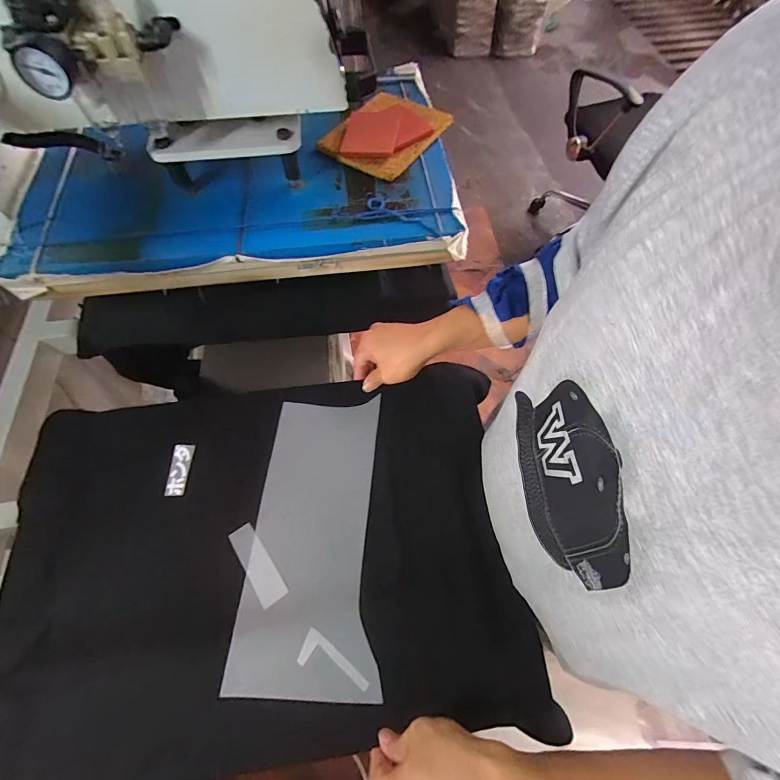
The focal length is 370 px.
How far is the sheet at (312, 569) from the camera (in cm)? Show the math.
Edges: (306, 403), (306, 702)
Real span ~ 36.0 cm
Apparent span = 702 - 403 = 299 px
Depth = focal length * real span / apparent span = 370 * 36.0 / 299 = 44.5 cm
